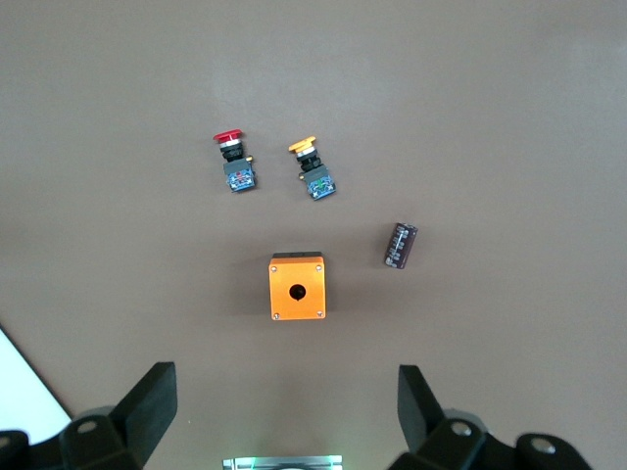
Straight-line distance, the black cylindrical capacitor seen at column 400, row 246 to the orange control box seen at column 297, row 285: fifteen centimetres.
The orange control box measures seven centimetres across.
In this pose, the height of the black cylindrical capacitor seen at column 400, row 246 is three centimetres.
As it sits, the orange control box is six centimetres tall.
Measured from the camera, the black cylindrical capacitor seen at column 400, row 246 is fifty-three centimetres away.
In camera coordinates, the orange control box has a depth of fifty-one centimetres.
